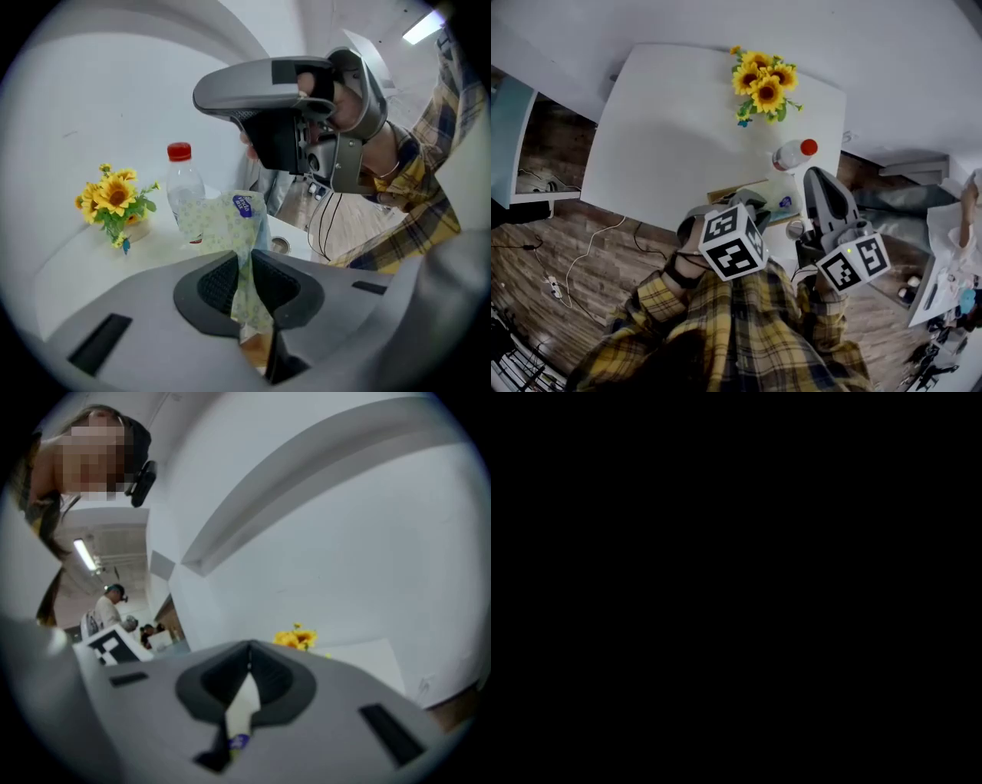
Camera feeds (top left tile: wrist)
Question: Can you tell if the surface at (342,208) is more than 71 centimeters away from the camera? Yes or no?
Answer: yes

Question: Is the surface at (147,152) less than 20 centimeters from the camera? Yes or no?
Answer: no

Question: Say whether the surface at (336,199) sits closer to the lens than the surface at (187,136) does. Yes or no?
Answer: no

Question: the depth at the surface at (313,205)?
Answer: 168.7 centimeters.

